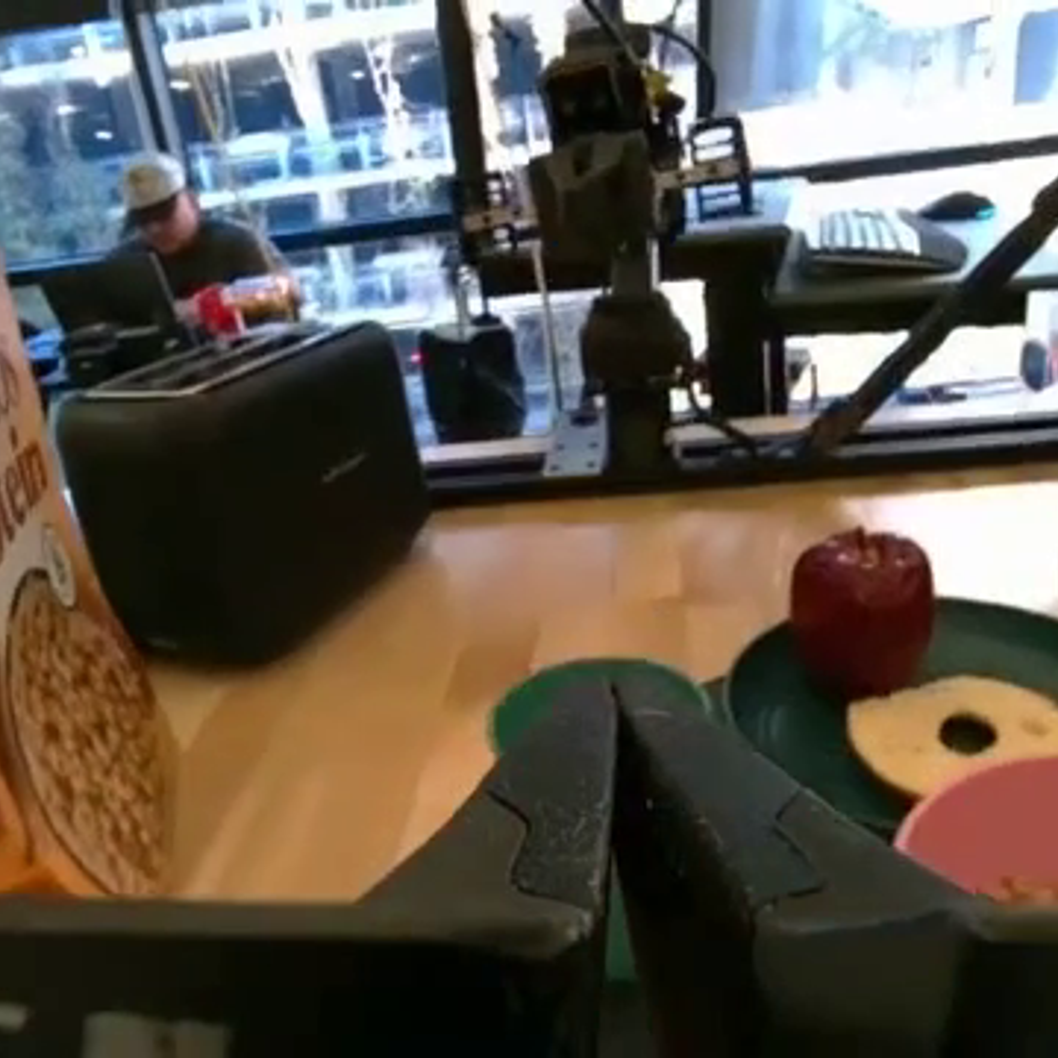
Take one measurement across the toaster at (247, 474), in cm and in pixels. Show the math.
Actual size ≈ 20.8 cm
Edges: (210, 348), (298, 644)
Size in the image = sqrt((298 - 210)^2 + (644 - 348)^2) = 309 px
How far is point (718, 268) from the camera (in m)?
1.19
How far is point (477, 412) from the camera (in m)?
3.58
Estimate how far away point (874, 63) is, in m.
3.33
